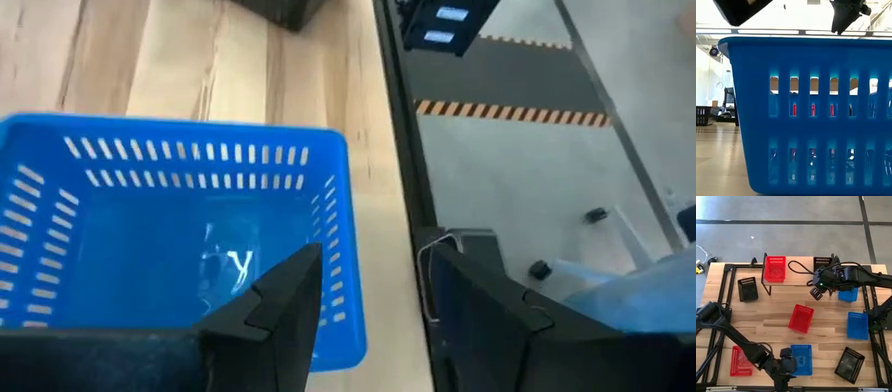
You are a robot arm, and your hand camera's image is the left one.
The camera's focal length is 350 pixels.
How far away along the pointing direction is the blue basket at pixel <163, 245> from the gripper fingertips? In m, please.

The blue basket at pixel <163, 245>: 0.084 meters.

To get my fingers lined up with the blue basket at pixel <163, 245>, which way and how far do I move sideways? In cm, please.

Roughly 11.8 centimeters to the left.

